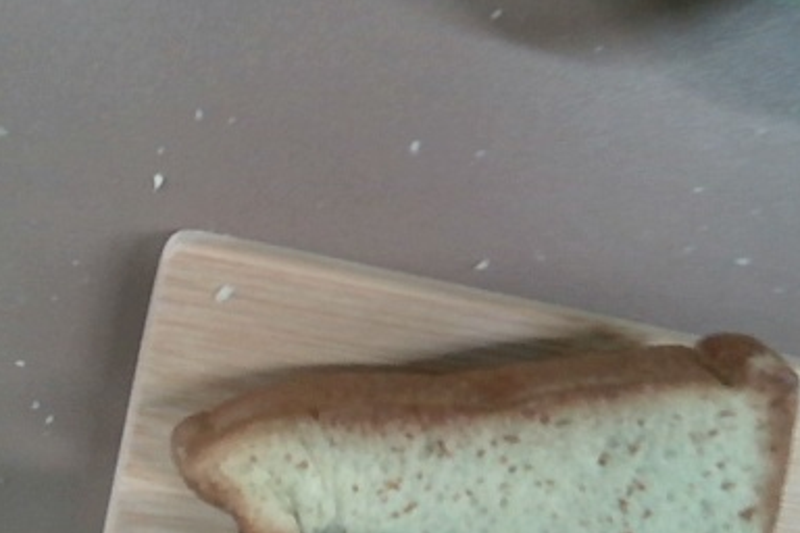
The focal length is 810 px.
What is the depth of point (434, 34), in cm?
17.0
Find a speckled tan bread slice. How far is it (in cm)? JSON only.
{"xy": [521, 494], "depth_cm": 15.3}
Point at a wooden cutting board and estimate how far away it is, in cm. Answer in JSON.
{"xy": [180, 409], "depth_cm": 16.7}
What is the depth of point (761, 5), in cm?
18.1
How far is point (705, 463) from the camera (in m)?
0.155
